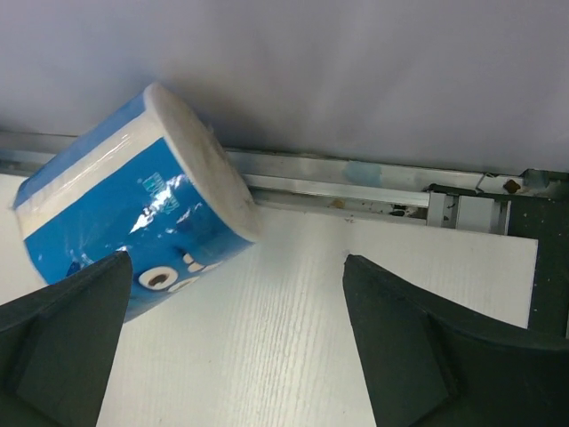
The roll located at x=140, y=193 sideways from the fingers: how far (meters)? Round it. 0.05 m left, roughly.
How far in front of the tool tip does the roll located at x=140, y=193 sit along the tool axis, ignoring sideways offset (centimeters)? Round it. Around 4 cm forward.
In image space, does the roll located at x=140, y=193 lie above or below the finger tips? The roll located at x=140, y=193 appears above the finger tips in the photo.
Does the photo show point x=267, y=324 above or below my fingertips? In the photo, point x=267, y=324 is below the fingertips.
